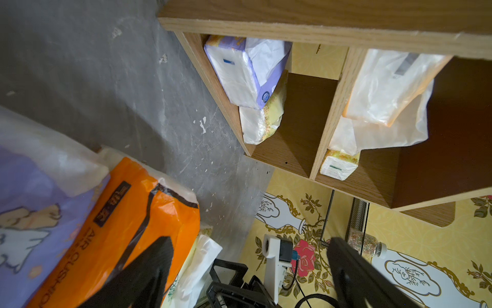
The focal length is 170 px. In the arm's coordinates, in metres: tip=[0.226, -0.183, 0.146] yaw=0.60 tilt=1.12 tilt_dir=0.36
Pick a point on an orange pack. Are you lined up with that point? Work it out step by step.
Orange pack: pixel (139, 212)
Going straight down, the gripper lands at: (163, 200)
Gap right in the picture ≈ -0.015 m
Gap up in the picture ≈ 0.005 m (as if seen from straight overhead; perspective puts the point's pixel below the landing spot)
Picture right, in the arm's axes = (cos(yaw), sin(yaw)) = (cos(0.60), sin(0.60)) = (0.825, 0.565)
Picture up, in the arm's axes = (-sin(yaw), cos(yaw)) = (-0.565, 0.825)
Move = gap right * picture right + gap up * picture up = -0.015 * (0.825, 0.565) + 0.005 * (-0.565, 0.825) = (-0.015, -0.004) m
New position = tip + move = (0.226, -0.183) + (-0.015, -0.004) = (0.211, -0.187) m
Length of the move = sqrt((-0.015)^2 + (-0.004)^2) = 0.016 m
Lined up (within 0.02 m)? 0.016 < 0.02, so yes
